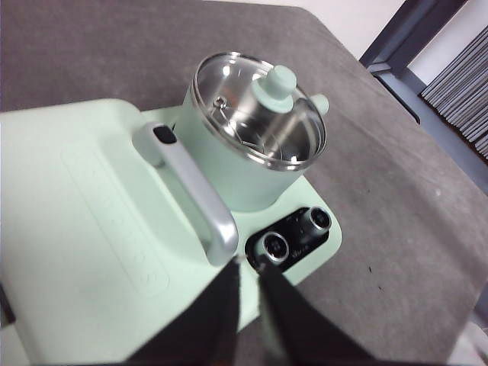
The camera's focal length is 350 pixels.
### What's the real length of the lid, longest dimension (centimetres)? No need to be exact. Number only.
15

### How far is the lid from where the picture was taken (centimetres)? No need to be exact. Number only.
35

